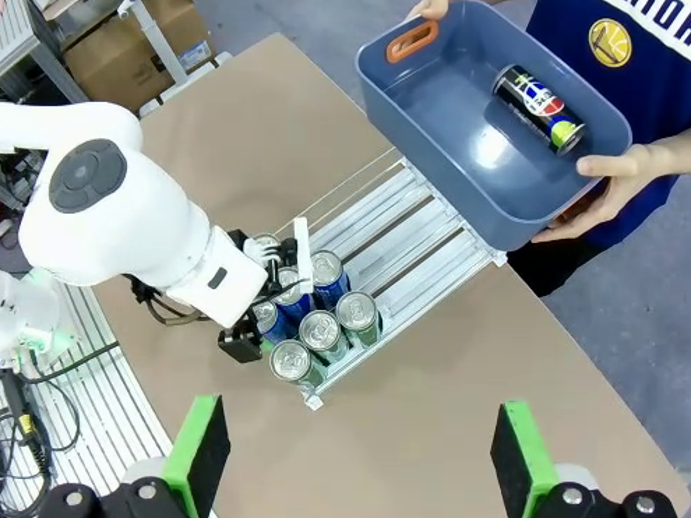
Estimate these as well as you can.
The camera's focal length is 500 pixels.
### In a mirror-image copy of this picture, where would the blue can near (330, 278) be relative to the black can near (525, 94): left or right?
right

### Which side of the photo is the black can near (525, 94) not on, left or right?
left

